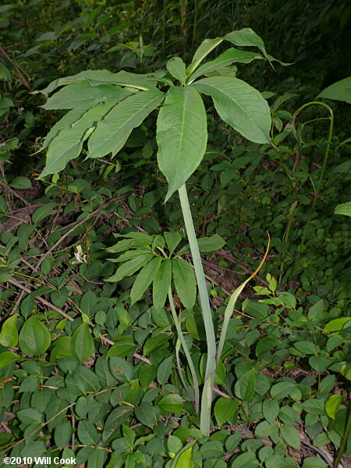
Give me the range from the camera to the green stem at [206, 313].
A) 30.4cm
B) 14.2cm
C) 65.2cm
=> C
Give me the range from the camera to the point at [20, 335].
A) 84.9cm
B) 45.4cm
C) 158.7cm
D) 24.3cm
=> A
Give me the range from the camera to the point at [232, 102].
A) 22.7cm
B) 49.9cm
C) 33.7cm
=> B
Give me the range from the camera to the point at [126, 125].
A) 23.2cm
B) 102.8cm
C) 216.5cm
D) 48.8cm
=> D
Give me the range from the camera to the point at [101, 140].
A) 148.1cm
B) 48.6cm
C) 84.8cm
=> B
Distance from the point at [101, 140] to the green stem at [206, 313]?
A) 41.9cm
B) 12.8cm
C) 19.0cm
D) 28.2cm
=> D
